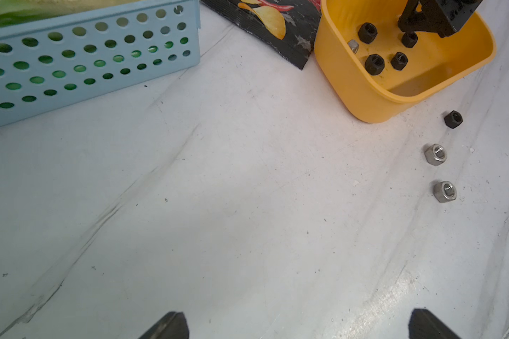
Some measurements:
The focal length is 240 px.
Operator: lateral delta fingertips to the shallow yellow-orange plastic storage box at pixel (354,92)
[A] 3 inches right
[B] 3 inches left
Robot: A
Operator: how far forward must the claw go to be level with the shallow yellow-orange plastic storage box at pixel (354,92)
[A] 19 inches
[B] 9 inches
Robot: B
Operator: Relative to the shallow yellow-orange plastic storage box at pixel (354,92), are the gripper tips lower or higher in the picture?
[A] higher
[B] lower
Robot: B
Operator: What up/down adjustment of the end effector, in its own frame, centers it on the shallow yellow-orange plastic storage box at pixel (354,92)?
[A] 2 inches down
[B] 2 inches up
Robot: B
